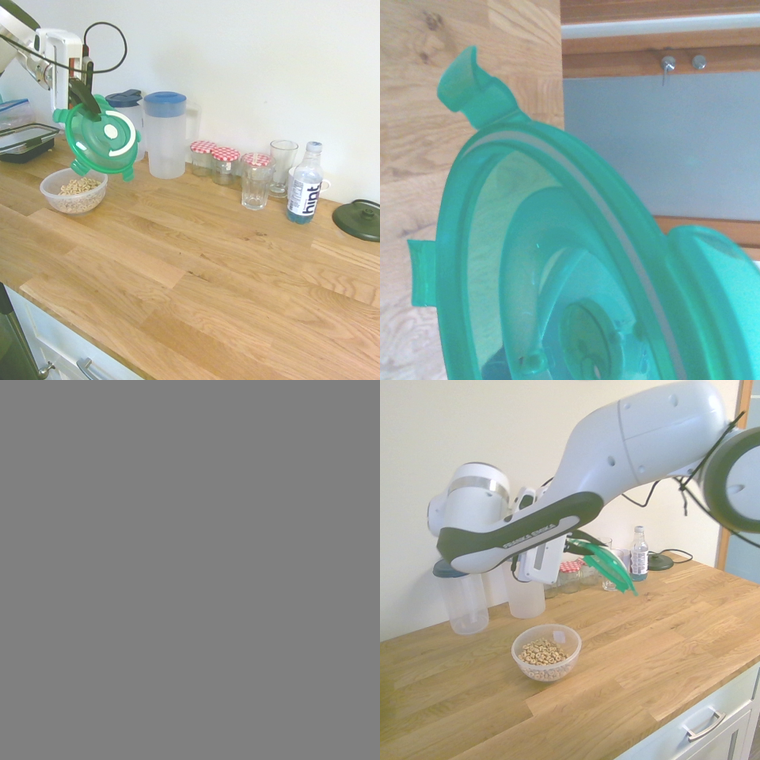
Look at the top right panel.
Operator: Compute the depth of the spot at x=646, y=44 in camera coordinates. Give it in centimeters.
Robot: 279.4cm
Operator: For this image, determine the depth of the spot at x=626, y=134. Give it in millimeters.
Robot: 2805mm
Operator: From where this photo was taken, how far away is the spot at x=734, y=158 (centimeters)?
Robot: 263.5cm
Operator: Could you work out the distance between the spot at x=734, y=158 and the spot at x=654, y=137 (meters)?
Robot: 0.452m
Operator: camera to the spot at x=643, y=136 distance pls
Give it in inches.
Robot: 109.2in
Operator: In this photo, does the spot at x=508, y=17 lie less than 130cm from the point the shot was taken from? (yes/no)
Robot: yes
